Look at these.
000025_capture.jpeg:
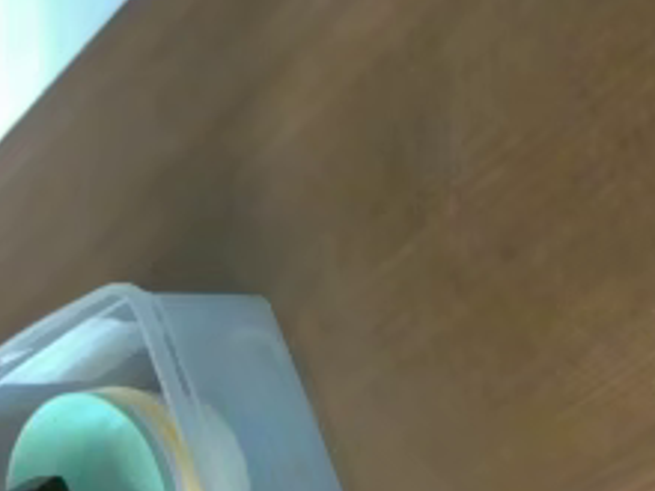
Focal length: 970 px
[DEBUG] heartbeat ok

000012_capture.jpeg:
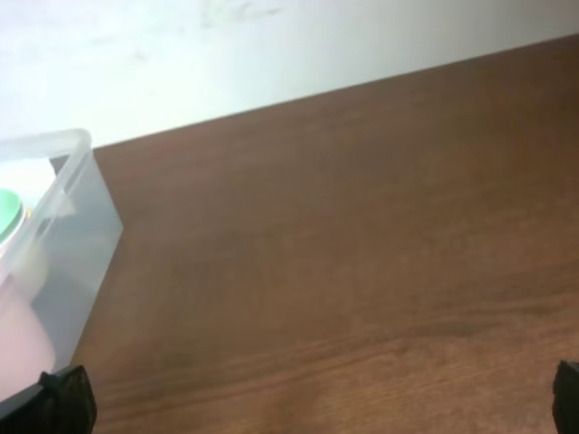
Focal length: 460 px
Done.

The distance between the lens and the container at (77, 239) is 351 millimetres.
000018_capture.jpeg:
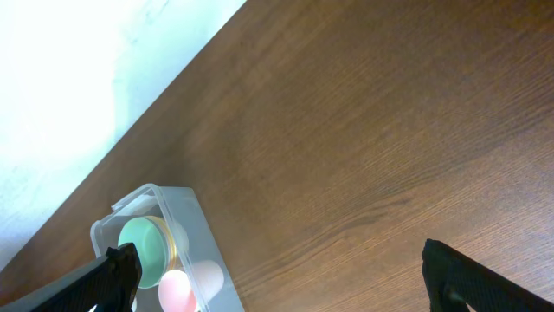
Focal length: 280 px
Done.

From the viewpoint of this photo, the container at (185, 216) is 471 millimetres away.
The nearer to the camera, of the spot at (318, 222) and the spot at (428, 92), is the spot at (428, 92).
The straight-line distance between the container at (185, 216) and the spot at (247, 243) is 113 millimetres.
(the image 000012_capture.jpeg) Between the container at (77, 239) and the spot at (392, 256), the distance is 238 millimetres.
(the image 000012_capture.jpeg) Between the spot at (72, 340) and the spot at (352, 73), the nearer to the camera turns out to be the spot at (72, 340).
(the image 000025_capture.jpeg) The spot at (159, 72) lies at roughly 603 millimetres from the camera.
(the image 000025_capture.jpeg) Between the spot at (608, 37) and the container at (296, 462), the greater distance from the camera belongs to the container at (296, 462).
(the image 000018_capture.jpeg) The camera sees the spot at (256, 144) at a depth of 472 millimetres.
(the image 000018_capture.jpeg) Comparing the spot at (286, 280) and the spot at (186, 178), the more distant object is the spot at (186, 178).
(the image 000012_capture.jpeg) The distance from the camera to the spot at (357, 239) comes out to 365 millimetres.
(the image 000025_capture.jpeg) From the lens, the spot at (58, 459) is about 549 millimetres away.
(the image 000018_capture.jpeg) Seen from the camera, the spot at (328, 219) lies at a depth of 413 millimetres.
